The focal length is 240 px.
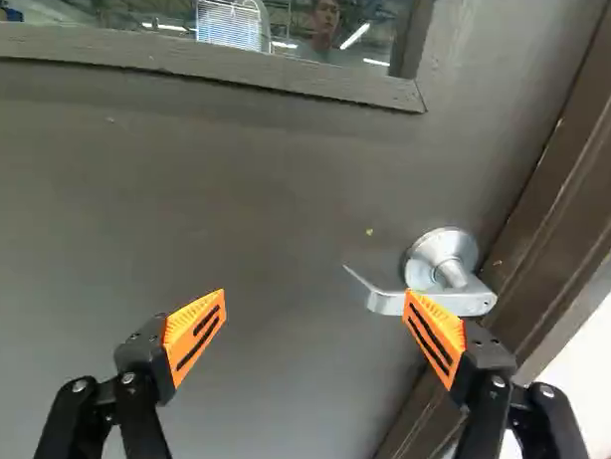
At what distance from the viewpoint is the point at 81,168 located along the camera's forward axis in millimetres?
197

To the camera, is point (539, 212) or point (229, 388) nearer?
point (539, 212)

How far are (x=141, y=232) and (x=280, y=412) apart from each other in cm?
34.9

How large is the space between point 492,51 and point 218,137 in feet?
0.766

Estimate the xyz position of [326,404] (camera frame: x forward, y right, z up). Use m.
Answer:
(0.376, 0.035, -0.289)

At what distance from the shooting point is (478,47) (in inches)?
7.52

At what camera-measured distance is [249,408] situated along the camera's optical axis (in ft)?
1.174

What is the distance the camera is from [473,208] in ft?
0.816

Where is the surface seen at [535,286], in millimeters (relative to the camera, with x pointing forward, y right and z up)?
(226, 229, -56)

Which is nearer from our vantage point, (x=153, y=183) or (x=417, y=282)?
(x=153, y=183)

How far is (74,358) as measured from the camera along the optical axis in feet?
0.928

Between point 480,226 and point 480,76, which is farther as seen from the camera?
point 480,226

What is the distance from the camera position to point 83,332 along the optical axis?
26.6cm

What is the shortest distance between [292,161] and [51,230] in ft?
0.752

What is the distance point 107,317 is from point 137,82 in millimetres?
242

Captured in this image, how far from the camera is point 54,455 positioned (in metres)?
0.072

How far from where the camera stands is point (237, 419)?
36.8 centimetres

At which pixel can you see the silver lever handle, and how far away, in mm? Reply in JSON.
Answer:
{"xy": [385, 301], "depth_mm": 201}
